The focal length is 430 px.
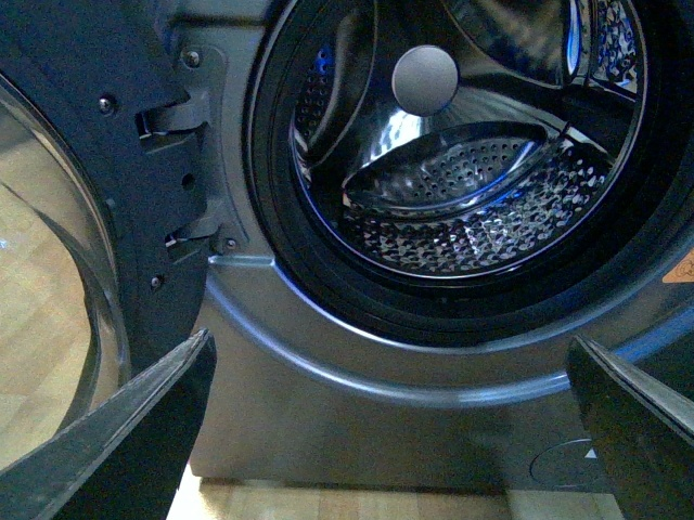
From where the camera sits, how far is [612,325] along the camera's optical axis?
43.3cm

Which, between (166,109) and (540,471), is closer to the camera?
(166,109)

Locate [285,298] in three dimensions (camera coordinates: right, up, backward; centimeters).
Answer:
(-6.0, -3.2, -42.5)

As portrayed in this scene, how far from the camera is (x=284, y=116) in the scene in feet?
1.085

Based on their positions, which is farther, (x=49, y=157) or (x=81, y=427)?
(x=49, y=157)

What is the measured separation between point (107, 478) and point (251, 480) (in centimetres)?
63.6

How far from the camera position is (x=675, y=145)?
36.2 centimetres

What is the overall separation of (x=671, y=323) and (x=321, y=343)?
35.0 cm

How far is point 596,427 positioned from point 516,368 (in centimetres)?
41.2

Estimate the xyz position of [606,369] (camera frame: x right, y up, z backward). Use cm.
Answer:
(5.0, -2.0, -8.3)

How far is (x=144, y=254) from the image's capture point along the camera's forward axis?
29.4 centimetres

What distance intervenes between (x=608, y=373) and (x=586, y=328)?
409 millimetres

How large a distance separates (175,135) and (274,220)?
0.111 m

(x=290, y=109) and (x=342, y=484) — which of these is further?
(x=342, y=484)

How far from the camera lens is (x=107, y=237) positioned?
260 millimetres

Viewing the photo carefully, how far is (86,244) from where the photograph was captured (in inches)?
7.68

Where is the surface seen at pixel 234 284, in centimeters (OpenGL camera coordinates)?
(-10.7, -1.7, -41.5)

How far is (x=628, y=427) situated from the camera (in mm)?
79

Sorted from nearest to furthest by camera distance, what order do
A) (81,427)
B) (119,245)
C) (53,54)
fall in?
1. (81,427)
2. (53,54)
3. (119,245)

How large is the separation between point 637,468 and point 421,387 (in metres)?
0.428

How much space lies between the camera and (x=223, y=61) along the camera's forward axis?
0.304 metres

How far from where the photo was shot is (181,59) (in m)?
0.303

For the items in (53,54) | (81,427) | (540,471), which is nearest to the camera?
(81,427)
